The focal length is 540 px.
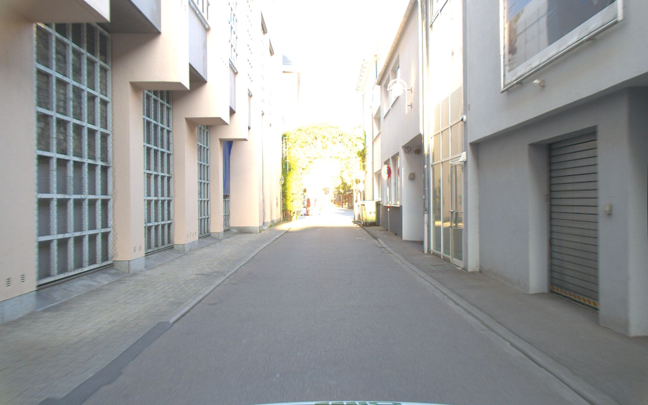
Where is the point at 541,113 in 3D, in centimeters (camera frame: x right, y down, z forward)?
(304, -117, 780)

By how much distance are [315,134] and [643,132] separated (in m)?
34.9

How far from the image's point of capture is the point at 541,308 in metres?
7.65

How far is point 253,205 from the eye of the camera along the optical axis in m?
24.8

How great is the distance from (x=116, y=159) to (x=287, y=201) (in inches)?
1155

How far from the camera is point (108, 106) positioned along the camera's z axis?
1060cm

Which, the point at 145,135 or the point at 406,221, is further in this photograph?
the point at 406,221

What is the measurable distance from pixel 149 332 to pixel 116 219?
16.6 feet

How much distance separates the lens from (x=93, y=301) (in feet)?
26.4

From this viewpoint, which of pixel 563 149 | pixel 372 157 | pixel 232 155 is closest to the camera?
pixel 563 149

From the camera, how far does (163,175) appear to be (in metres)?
14.2

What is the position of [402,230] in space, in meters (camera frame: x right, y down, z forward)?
(2.76, 1.13, 20.62)

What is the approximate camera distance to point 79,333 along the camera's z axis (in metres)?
6.09

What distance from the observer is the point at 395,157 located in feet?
77.6

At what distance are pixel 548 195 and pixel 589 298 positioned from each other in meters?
1.58

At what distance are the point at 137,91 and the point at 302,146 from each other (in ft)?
96.0

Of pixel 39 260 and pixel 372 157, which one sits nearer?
pixel 39 260

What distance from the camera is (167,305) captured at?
7816 millimetres

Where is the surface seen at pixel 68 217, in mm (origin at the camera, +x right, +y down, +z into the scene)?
(-4254, 278, 8884)

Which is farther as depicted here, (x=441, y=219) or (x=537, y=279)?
(x=441, y=219)

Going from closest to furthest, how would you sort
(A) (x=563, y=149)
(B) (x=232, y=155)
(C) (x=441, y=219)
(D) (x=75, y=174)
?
(A) (x=563, y=149) < (D) (x=75, y=174) < (C) (x=441, y=219) < (B) (x=232, y=155)

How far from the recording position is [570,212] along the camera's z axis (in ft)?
27.2

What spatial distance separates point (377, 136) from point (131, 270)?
22242 millimetres
